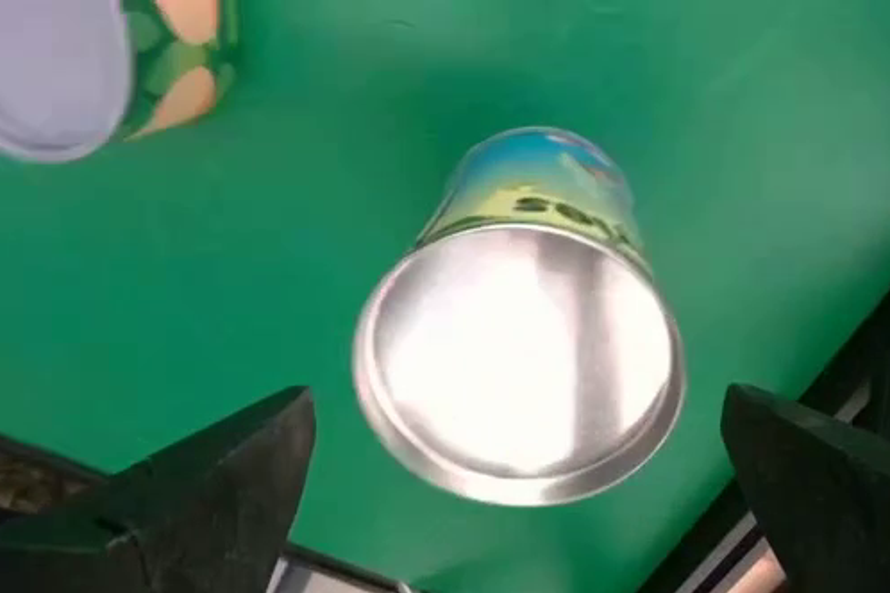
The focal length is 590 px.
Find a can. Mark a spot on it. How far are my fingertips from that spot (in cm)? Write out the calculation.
Where the fingertips would meet: pixel (533, 420), depth ≈ 10.9 cm
Can: pixel (519, 345), depth ≈ 15.2 cm
Ahead = object depth - fingertip depth = 15.2 - 10.9 = 4.3 cm
Right of the fingertips ≈ 0.0 cm
Down from the fingertips ≈ -1.2 cm
Distance = √(ahead² + right² + down²) = √(4.3² + 0.0² + (-1.2)²) = 4.5 cm
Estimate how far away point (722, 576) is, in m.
0.29
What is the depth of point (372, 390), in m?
0.16
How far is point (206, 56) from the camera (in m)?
0.19
